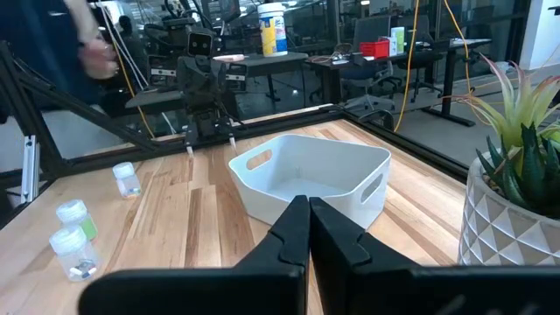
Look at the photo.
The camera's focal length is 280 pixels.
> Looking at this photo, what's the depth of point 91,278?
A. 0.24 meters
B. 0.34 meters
B
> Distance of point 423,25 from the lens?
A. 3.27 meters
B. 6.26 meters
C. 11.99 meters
A
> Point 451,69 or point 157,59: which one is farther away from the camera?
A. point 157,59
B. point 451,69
B
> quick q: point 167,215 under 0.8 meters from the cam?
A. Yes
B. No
A
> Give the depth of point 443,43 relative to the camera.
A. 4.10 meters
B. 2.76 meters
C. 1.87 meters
B
